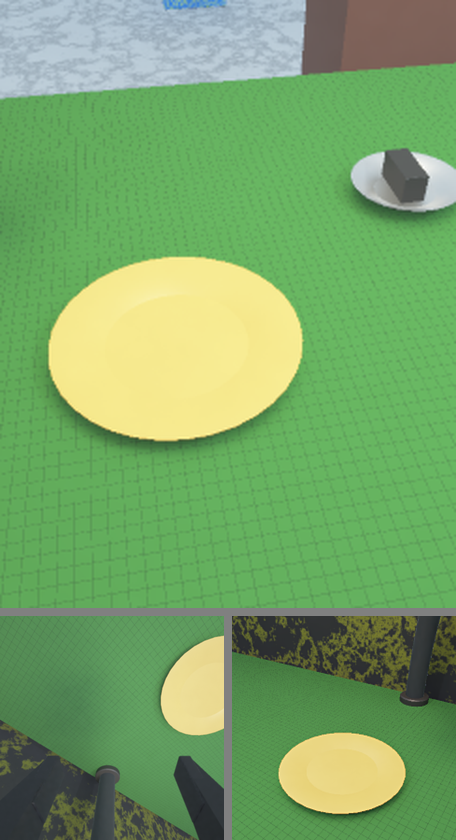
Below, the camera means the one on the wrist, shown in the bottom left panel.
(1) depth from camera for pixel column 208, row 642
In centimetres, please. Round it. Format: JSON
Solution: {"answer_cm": 30}
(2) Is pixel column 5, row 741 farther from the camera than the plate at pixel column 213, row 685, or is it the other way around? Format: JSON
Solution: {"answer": "pixel column 5, row 741"}
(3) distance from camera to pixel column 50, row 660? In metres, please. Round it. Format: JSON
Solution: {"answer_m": 0.35}
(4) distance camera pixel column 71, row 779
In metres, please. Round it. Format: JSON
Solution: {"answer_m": 0.53}
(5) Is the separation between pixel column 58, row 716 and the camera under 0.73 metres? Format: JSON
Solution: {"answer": true}
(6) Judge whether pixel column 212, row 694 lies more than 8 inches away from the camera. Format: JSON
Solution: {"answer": true}
